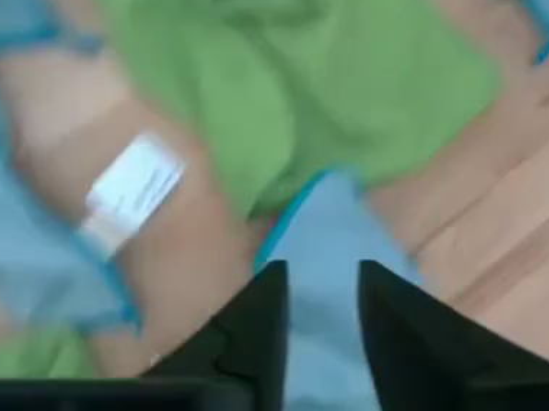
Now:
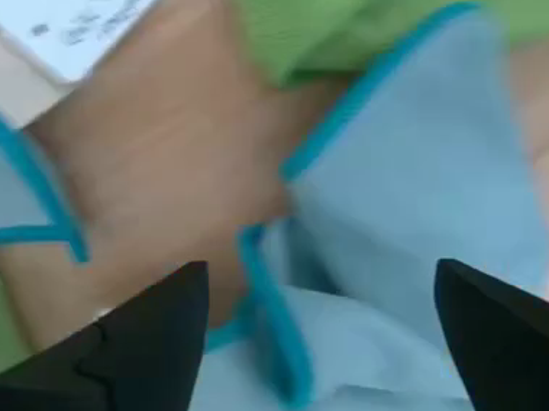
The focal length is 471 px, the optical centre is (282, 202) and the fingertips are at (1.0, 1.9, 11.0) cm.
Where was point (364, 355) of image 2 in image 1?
[306, 370]
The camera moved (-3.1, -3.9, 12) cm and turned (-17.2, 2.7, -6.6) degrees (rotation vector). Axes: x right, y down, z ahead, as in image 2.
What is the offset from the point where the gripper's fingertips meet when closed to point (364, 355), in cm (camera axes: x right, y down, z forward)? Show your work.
Same point in image 1: (306, 370)
Lens distortion: small
Corrected for the turn = (306, 370) rotated by (17.2, -2.7, 6.6) degrees = (272, 222)
Parallax in y = 222 - 355 = -133 px
Pixels from centre = 222 - 202 = 20 px
Depth = (focal length * move down - pixels from centre * move ahead) / parallax = (471 * (-3.9) - 20 * 12) / (-133) = (-1836.9 - 240) / (-133) = -2076.9 / (-133) = 15.6 cm
Right of the camera = (x - centre x) * depth / focal length = (364 - 282) * 15.6 / 471 = 2.7 cm
Down from the camera = (y - centre y) * depth / focal length = (355 - 202) * 15.6 / 471 = 5.1 cm
From the fingertips = (right, down, depth) - fingertips = (2.7, 5.1, 15.6) - (1.0, 1.9, 11.0) = (1.7, 3.2, 4.6) cm
Between the fingers? no
